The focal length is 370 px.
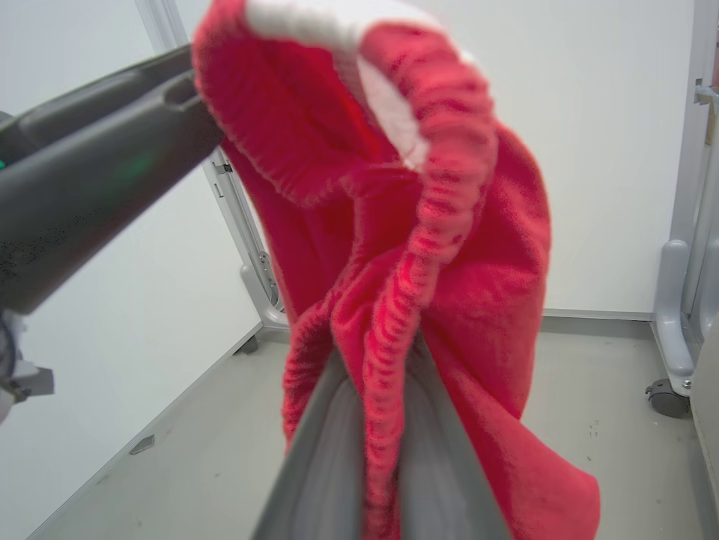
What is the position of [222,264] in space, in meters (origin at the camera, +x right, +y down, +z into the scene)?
(-0.342, -0.014, 0.918)

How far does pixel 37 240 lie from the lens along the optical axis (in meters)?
0.08

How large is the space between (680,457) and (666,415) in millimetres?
80

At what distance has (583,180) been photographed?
65.2 centimetres

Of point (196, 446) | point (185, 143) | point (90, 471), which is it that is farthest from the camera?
point (196, 446)

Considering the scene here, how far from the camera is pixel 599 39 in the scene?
1.803 feet

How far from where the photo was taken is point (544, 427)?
2.080ft

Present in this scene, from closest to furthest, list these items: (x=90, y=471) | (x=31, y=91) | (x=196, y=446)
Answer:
(x=31, y=91), (x=90, y=471), (x=196, y=446)

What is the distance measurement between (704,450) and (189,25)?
3.846ft

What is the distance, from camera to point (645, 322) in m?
0.75

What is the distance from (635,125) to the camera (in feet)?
1.91

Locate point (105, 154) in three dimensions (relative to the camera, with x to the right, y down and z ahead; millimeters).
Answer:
(-57, -26, 82)

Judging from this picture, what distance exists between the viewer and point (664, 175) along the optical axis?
1.949 feet

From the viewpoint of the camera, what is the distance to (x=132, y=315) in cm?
73.2

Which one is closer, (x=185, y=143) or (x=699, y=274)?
(x=185, y=143)

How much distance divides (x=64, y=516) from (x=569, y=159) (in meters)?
1.18

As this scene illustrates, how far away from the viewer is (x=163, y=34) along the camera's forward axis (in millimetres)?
769

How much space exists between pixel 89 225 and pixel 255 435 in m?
0.81

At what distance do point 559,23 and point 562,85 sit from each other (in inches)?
3.67

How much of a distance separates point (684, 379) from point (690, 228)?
0.26 metres

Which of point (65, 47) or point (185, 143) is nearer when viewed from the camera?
point (185, 143)

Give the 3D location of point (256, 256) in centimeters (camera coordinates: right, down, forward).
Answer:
(-29.7, -3.7, 106.4)

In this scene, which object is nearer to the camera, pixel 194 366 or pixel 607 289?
pixel 607 289
